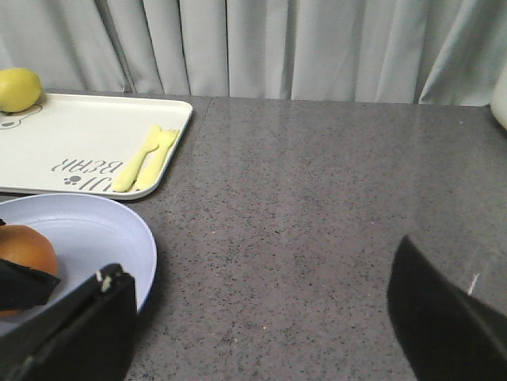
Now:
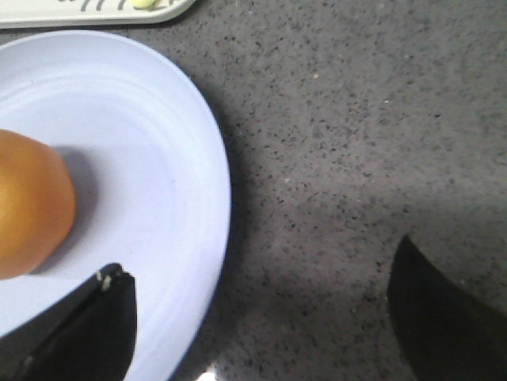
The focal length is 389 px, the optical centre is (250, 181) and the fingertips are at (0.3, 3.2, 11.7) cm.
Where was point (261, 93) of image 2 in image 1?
[181, 238]
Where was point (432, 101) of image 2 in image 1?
[272, 248]
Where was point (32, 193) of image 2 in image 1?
[40, 258]
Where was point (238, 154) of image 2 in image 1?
[162, 266]
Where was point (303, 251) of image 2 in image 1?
[191, 316]
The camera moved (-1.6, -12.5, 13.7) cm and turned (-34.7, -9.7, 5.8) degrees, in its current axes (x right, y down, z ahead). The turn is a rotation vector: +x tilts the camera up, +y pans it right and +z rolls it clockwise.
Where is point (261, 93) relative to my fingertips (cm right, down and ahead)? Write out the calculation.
Same point in image 1: (181, 238)
Lens distortion: small
With the camera's turn undone = (181, 238) rotated by (34.7, 9.7, -5.8) degrees = (240, -7)
Disparity in y = -7 − 93 = -100 px
Pixels from centre = -7 − 181 = -188 px
Depth = (focal length × move down − pixels from centre × move ahead) ÷ disparity = (389 × (-12.5) − (-188) × 13.7) ÷ (-100) = (-4862.5 − (-2575.6)) ÷ (-100) = -2286.9 ÷ (-100) = 22.9 cm
Right of the camera = (x − centre x) × depth ÷ focal length = (261 − 250) × 22.9 ÷ 389 = 0.6 cm
Down from the camera = (y − centre y) × depth ÷ focal length = (93 − 181) × 22.9 ÷ 389 = -5.2 cm
Offset = (right, down, depth) − fingertips = (0.6, -5.2, 22.9) − (0.3, 3.2, 11.7) = (0.3, -8.4, 11.2) cm
If I closed now, would that point be between the fingertips? no
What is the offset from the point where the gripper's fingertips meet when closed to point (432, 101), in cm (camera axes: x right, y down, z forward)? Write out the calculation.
Same point in image 1: (272, 248)
Lens distortion: small
With the camera's turn undone = (272, 248) rotated by (34.7, 9.7, -5.8) degrees = (341, -8)
Disparity in y = -8 − 101 = -109 px
Pixels from centre = -8 − 181 = -189 px
Depth = (focal length × move down − pixels from centre × move ahead) ÷ disparity = (389 × (-12.5) − (-189) × 13.7) ÷ (-109) = (-4862.5 − (-2589.3)) ÷ (-109) = -2273.2 ÷ (-109) = 20.9 cm
Right of the camera ≈ 9.6 cm
Down from the camera ≈ -4.2 cm
Offset = (right, down, depth) − fingertips = (9.6, -4.2, 20.9) − (0.3, 3.2, 11.7) = (9.3, -7.4, 9.2) cm
If I closed now, would that point be between the fingertips? no
